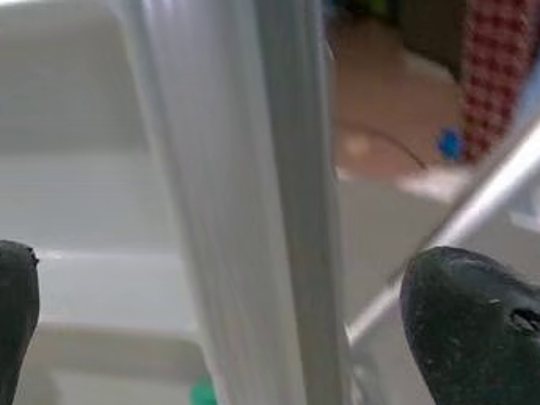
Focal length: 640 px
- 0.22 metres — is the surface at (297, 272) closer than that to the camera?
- no
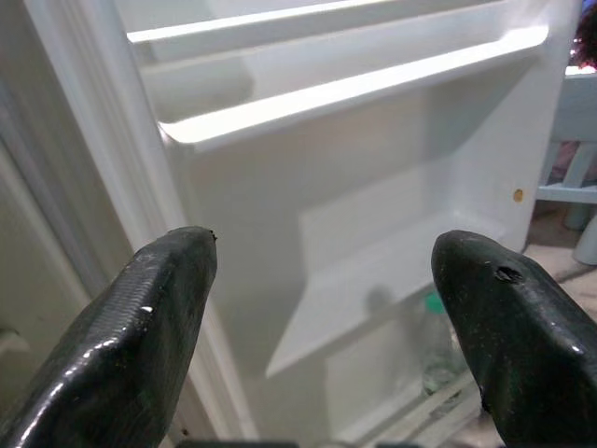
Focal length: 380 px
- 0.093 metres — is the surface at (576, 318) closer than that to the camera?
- yes
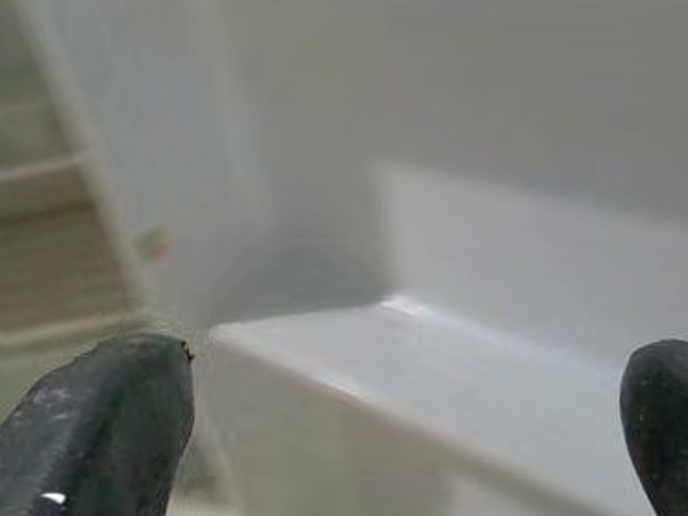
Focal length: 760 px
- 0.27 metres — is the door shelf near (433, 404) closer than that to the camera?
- no
